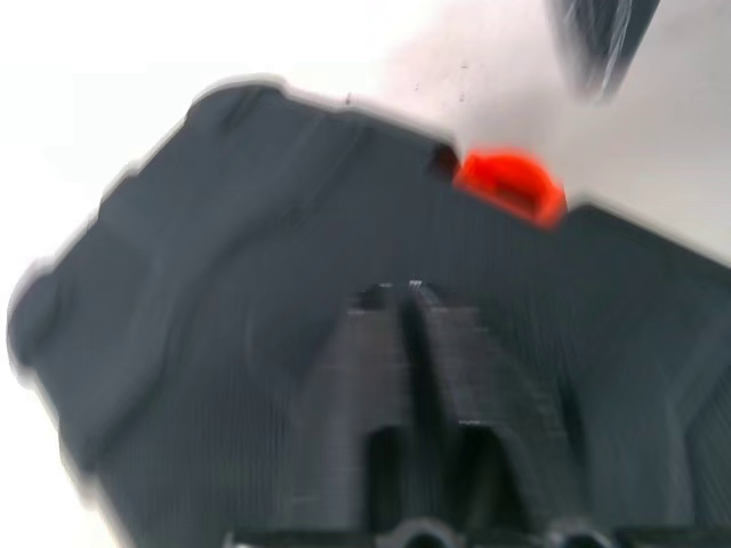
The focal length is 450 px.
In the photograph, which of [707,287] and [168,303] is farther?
[168,303]

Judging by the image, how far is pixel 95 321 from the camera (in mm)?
142

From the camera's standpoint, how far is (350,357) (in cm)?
6.7

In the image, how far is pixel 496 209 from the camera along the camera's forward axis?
11.8cm

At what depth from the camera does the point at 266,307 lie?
123mm

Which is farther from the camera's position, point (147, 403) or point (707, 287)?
point (147, 403)

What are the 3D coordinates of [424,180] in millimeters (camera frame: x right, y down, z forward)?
(17, -27, 130)

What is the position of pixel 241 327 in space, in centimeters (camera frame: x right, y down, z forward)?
(-3.4, 1.4, 12.3)

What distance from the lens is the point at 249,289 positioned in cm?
12.9

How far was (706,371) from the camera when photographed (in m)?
0.09

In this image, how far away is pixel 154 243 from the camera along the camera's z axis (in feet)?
0.48

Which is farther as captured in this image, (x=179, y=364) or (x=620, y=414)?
(x=179, y=364)

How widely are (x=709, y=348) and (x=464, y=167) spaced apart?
0.08 m

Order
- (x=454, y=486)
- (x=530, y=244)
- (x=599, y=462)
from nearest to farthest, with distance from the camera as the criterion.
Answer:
(x=454, y=486), (x=599, y=462), (x=530, y=244)

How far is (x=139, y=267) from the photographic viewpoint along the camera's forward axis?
5.74 inches

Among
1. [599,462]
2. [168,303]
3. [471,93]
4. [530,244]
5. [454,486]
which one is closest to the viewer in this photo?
[454,486]

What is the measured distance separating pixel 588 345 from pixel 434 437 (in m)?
0.05

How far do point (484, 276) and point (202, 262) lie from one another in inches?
3.31

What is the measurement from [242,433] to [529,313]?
0.07 m

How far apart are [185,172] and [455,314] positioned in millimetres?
117

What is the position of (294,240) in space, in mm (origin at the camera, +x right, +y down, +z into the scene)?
(-21, -10, 132)

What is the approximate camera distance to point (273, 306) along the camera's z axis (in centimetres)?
12.3

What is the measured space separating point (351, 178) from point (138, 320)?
0.08 meters
